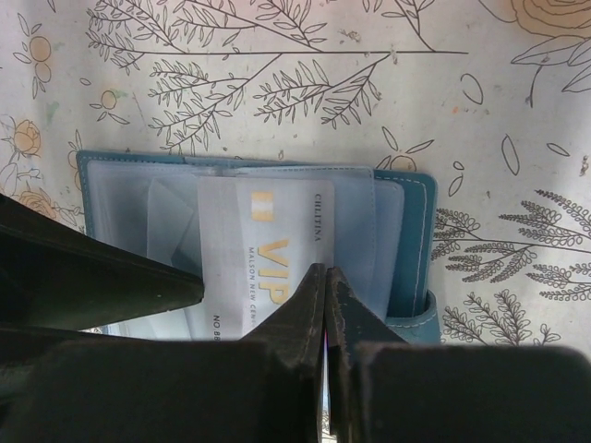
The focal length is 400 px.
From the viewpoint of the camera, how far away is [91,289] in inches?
6.09

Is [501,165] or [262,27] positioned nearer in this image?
[501,165]

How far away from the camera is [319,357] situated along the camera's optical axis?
72mm

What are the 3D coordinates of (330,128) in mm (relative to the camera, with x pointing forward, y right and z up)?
(145, 13, 34)

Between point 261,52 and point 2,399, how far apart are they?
136 millimetres

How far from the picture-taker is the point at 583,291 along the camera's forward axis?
0.403 ft

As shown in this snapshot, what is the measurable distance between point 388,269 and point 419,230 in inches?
0.75

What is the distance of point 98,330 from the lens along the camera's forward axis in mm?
208

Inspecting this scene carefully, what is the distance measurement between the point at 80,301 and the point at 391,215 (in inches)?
4.78

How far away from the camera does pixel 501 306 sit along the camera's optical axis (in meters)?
0.134

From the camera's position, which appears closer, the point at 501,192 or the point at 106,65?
the point at 501,192

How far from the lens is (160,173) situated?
175mm

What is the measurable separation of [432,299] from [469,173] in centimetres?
4.7

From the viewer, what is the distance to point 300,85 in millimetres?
146

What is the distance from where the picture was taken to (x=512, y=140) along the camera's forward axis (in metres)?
0.122

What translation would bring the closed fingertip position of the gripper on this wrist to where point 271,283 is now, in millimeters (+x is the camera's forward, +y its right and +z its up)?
(14, -21, -5)

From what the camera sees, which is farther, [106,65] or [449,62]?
[106,65]

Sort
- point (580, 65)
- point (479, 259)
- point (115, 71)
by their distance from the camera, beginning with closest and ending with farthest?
point (580, 65) → point (479, 259) → point (115, 71)

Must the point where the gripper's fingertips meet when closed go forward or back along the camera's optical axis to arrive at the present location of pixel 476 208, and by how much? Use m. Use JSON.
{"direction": "back", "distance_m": 0.018}

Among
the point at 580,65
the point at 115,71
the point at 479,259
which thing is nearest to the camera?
the point at 580,65

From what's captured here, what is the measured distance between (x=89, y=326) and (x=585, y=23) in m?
0.203

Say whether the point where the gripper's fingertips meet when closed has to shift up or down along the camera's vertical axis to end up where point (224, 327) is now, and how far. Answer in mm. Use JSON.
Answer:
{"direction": "down", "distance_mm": 26}

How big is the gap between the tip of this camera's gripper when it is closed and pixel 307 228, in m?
0.019

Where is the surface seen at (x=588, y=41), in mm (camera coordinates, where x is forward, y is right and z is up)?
(109, 85, 52)

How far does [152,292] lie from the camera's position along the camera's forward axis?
0.532ft

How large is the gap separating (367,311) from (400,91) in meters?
0.077

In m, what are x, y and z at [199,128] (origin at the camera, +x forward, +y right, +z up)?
(0.167, -0.039, 0.038)
